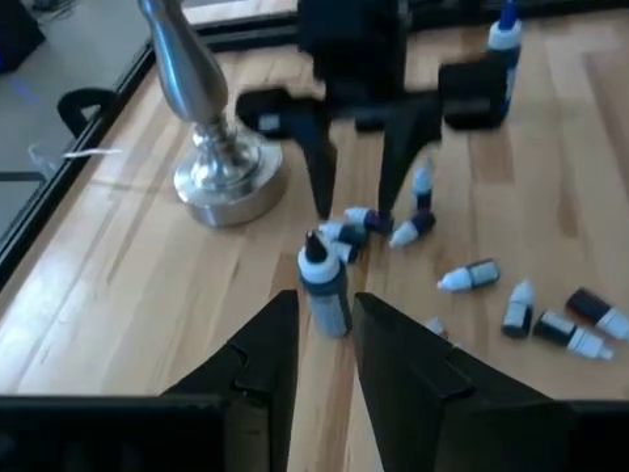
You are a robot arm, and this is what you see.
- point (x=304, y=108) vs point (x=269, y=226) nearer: point (x=304, y=108)
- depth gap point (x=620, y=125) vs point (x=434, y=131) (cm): 15
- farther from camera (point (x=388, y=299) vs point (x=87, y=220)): point (x=87, y=220)
